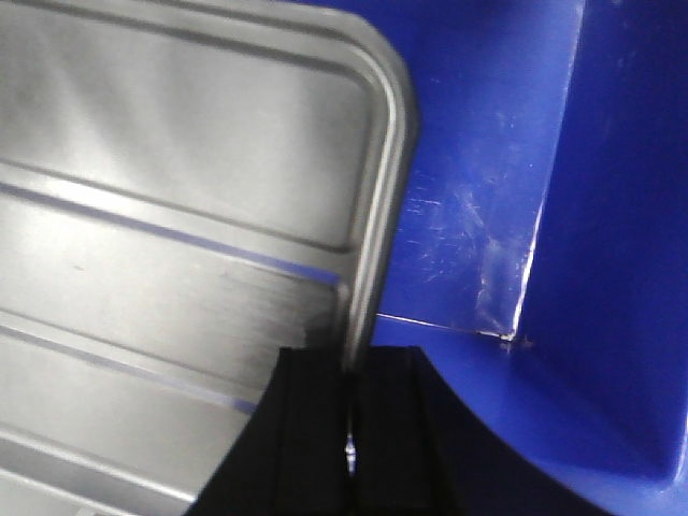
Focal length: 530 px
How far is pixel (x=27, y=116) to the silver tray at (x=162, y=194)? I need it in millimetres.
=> 39 millimetres
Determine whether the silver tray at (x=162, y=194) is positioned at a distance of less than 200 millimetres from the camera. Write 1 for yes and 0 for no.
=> 1
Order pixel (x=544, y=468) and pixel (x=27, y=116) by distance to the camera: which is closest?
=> Pixel (x=27, y=116)
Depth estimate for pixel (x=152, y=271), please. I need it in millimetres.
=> 124 millimetres
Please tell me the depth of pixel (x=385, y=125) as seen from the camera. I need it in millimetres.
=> 105 millimetres
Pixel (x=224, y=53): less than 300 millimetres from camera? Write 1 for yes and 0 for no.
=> 1
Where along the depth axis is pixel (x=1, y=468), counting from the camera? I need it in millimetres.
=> 136 millimetres
